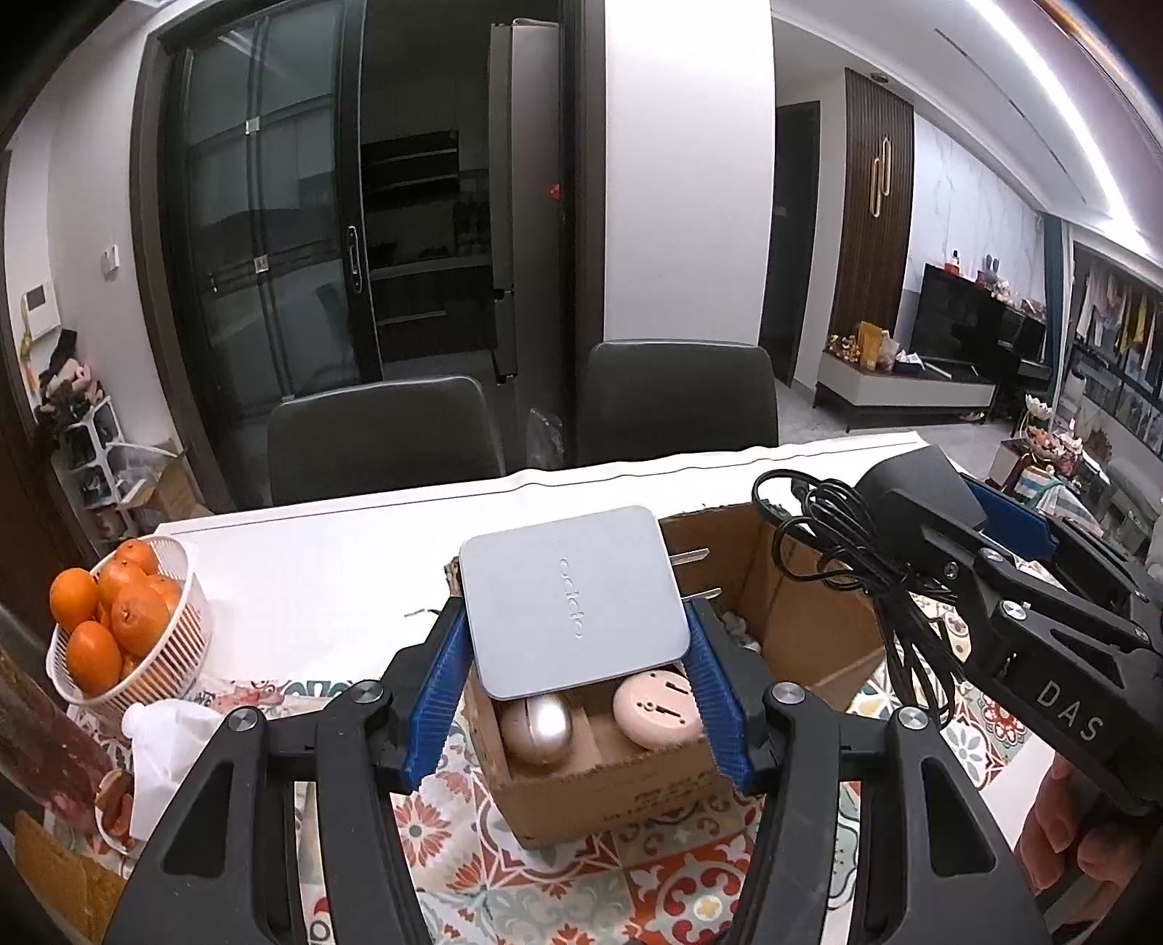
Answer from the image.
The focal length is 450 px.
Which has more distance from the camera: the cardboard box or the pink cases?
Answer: the pink cases
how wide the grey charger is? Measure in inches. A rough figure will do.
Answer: approximately 2 inches
